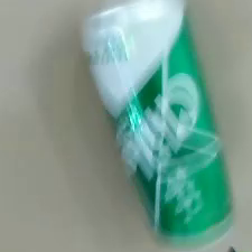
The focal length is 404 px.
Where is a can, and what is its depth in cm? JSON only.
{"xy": [162, 120], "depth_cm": 19.4}
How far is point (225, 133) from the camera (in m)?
0.249
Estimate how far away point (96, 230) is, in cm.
27.0
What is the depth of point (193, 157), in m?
0.202
